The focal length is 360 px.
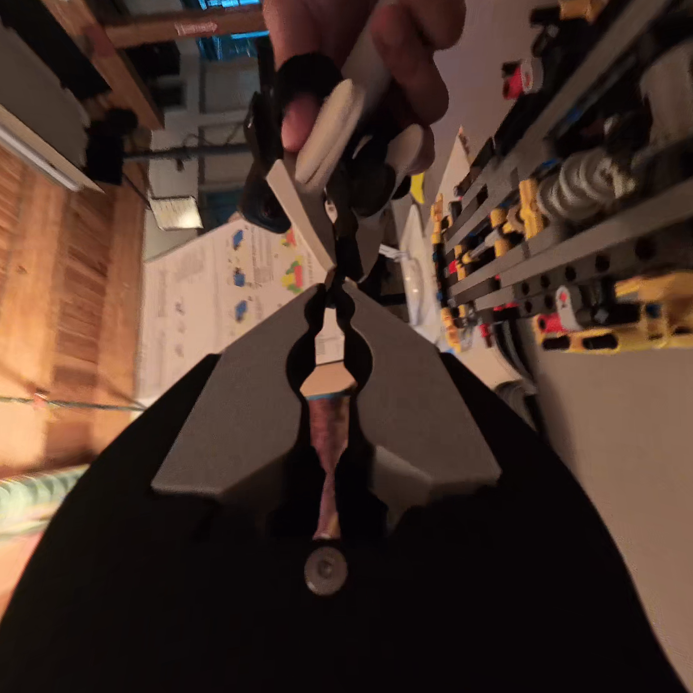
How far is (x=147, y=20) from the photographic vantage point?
11.063 ft

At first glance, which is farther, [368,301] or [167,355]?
[167,355]

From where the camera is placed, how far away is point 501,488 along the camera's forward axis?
0.222 ft

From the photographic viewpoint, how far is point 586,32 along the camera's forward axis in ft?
0.333

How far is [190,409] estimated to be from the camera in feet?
0.260

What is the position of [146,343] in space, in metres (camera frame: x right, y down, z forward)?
(-0.389, -0.009, 0.682)

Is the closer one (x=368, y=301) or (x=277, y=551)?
(x=277, y=551)

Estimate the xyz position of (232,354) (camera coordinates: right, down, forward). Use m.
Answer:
(-0.031, 0.002, 0.095)

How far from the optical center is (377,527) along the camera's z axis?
21.8 cm

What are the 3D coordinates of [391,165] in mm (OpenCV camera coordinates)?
(21, -87, 166)

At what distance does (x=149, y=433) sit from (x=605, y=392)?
23.1 centimetres

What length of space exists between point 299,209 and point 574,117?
10.5 centimetres

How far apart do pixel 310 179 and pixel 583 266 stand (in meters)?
0.111

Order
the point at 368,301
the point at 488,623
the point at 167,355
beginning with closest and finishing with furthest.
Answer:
the point at 488,623 < the point at 368,301 < the point at 167,355

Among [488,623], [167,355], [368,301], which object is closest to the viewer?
[488,623]

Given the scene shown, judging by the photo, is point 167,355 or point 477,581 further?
point 167,355

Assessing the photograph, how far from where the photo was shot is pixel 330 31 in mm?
166

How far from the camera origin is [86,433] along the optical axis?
3556mm

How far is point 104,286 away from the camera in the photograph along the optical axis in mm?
4062

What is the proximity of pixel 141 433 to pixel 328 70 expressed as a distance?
170mm

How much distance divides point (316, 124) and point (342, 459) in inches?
7.59

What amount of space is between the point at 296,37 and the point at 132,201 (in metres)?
5.329

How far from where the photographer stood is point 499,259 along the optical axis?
0.181m
